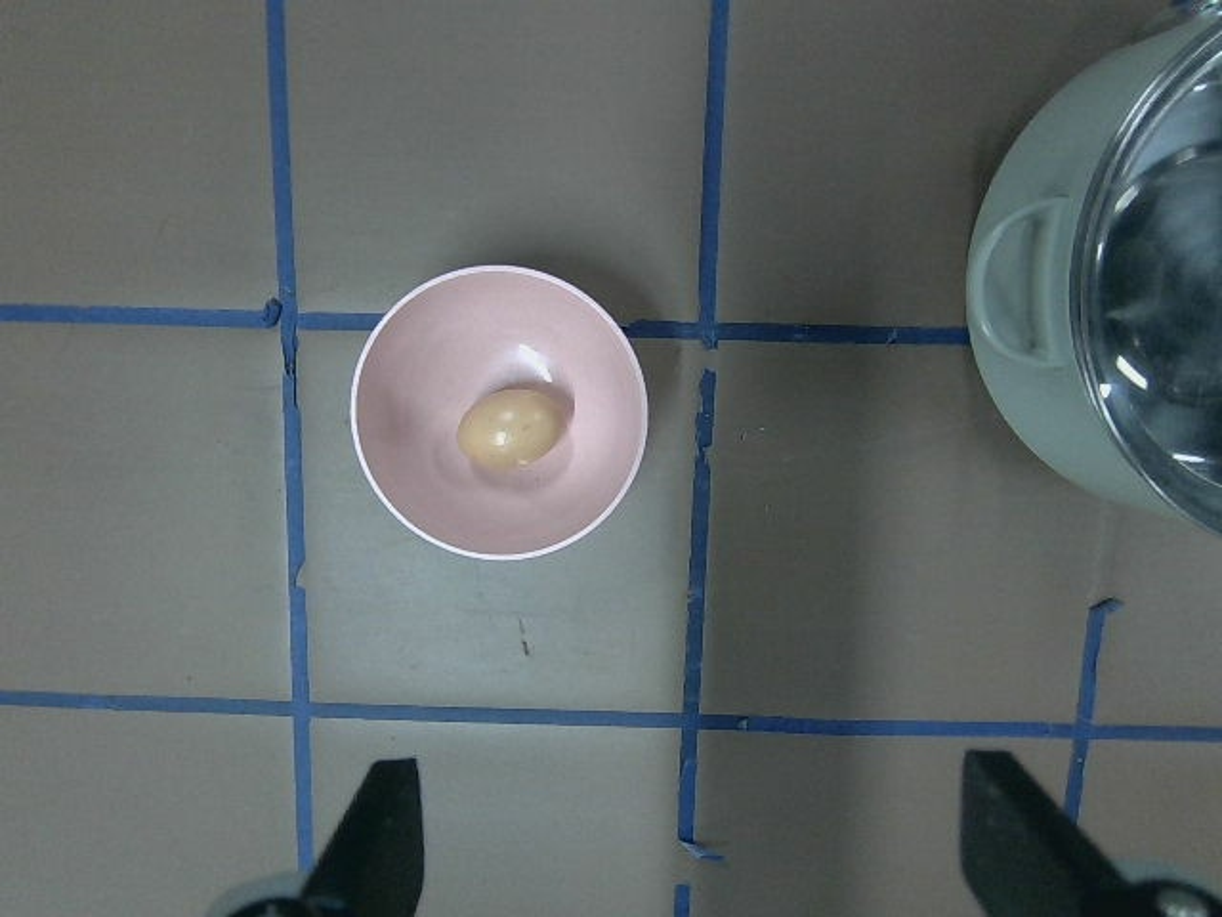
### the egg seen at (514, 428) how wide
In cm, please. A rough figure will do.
6cm.

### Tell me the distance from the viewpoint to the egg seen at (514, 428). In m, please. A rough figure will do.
0.47m.

